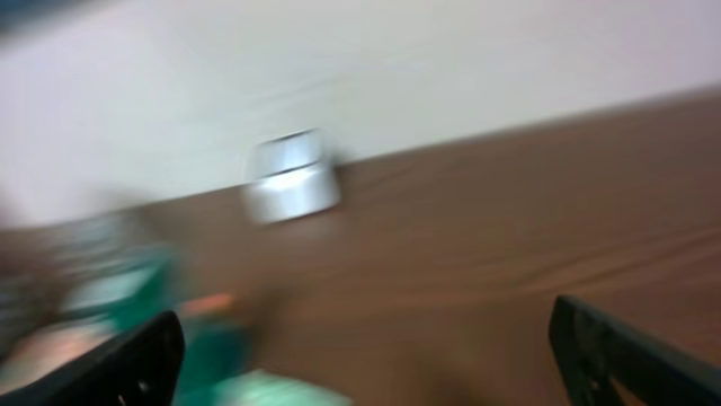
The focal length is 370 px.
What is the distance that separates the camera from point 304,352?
0.310 m

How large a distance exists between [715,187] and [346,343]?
396 mm

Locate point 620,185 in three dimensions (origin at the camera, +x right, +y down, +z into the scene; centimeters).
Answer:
(29.3, -1.8, 40.3)

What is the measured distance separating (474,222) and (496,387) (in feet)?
0.639

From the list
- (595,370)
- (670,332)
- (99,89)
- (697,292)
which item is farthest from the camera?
(99,89)

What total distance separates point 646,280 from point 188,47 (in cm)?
64.4

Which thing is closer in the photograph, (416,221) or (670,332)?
(670,332)

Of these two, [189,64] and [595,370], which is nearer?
[595,370]

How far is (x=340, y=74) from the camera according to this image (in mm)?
565

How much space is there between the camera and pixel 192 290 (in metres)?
0.424

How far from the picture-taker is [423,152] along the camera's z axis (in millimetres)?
603

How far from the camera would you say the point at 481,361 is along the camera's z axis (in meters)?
0.265

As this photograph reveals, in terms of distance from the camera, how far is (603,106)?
54.3cm

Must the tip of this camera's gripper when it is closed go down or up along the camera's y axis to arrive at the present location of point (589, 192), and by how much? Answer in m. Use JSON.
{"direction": "up", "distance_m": 0.045}

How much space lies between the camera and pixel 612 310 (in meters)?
0.274

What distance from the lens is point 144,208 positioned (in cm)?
68.9

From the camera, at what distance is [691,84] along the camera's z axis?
1.691ft

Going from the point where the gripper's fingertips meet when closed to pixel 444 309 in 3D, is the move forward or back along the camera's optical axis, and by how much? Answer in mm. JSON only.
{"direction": "forward", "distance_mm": 219}

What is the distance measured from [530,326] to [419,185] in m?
0.265

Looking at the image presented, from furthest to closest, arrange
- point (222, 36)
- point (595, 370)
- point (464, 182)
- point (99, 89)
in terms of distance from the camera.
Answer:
point (99, 89) > point (222, 36) > point (464, 182) > point (595, 370)

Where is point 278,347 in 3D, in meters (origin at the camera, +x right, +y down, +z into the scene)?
(-0.069, 0.129, 0.321)

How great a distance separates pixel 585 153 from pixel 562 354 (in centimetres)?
47.6

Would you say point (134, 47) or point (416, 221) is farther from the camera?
point (134, 47)

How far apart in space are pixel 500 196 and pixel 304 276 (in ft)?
0.818

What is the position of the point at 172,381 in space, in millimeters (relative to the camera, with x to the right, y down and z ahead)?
(-43, 42, 85)

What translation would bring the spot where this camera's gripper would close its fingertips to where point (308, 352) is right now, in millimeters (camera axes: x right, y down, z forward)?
(-41, 93, 214)

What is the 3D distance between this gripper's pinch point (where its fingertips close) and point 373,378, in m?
0.205
